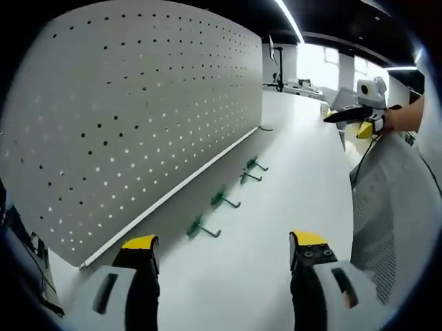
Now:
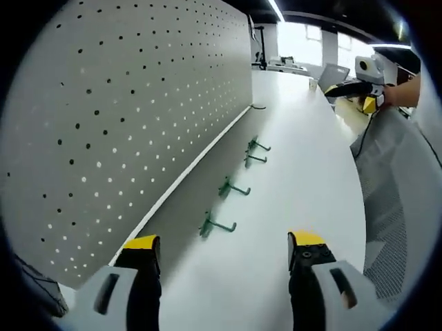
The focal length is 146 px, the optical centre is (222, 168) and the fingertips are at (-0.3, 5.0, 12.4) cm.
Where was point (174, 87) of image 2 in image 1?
[183, 104]
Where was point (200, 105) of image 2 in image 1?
[207, 122]
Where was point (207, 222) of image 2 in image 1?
[195, 225]
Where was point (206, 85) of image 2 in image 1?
[214, 104]
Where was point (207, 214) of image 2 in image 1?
[196, 219]
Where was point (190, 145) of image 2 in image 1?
[193, 158]
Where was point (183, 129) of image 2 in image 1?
[188, 143]
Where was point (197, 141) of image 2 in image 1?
[200, 155]
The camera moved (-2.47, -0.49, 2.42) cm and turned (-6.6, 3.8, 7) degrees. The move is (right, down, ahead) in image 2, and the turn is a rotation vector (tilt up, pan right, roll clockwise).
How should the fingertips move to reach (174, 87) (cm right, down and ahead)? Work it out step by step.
Match in image 1: (183, 104)
Lens distortion: too large to triangulate
Estimated depth ≈ 19.0 cm
Right of the camera ≈ -7.4 cm
Down from the camera ≈ -12.3 cm
Offset = (right, down, depth) - fingertips = (-7.4, -12.3, 19.0) - (-0.3, 5.0, 12.4) = (-7.1, -17.3, 6.6) cm
Between the fingers? no
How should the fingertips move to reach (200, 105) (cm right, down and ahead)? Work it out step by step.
Match in image 1: (207, 122)
Lens distortion: too large to triangulate
Estimated depth ≈ 26.1 cm
Right of the camera ≈ -4.3 cm
Down from the camera ≈ -12.1 cm
Offset = (right, down, depth) - fingertips = (-4.3, -12.1, 26.1) - (-0.3, 5.0, 12.4) = (-4.0, -17.1, 13.7) cm
Between the fingers? no
